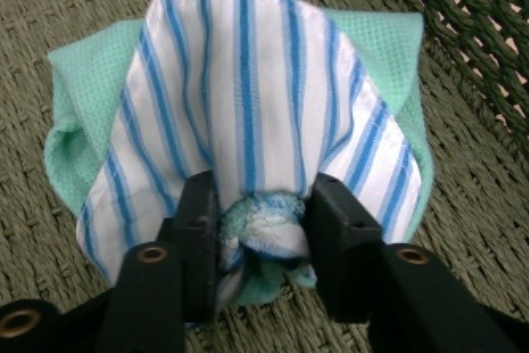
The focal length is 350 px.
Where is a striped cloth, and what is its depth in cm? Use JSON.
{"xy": [251, 104], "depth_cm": 9.1}
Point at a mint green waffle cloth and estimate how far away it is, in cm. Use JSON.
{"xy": [91, 62], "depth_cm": 12.8}
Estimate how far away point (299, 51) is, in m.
0.094
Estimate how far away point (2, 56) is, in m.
0.171
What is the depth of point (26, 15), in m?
0.177
